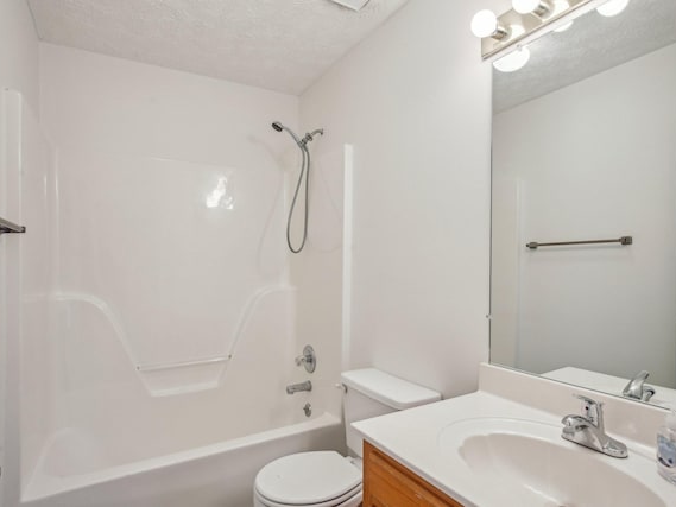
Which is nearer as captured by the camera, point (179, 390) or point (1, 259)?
point (1, 259)

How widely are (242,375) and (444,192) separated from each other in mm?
1763

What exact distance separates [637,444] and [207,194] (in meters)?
2.37

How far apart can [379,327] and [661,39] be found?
143 cm

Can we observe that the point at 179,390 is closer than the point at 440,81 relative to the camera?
No

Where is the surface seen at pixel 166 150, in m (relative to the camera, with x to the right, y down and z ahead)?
(-1.05, -0.64, 2.41)

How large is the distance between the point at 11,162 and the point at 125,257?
91 cm

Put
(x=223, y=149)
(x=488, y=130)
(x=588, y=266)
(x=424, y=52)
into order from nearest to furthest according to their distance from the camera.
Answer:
1. (x=588, y=266)
2. (x=488, y=130)
3. (x=424, y=52)
4. (x=223, y=149)

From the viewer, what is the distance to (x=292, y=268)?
2.75 metres

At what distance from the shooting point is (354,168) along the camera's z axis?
2105 mm

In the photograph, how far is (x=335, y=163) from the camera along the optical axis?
7.22 feet

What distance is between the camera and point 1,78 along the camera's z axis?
141 centimetres

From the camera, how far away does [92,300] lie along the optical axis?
218cm

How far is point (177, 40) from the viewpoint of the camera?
2079 millimetres

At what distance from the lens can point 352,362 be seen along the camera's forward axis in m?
2.11

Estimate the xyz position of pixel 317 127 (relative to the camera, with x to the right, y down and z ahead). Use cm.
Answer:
(-13, -82, 255)

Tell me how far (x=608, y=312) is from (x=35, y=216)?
226 centimetres

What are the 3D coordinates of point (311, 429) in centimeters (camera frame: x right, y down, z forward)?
(-13, 86, 190)

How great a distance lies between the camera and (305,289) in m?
2.56

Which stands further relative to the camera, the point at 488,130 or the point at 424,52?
the point at 424,52

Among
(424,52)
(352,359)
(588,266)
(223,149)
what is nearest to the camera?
(588,266)

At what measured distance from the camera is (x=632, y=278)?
1.04m

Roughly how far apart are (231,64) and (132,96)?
0.61m
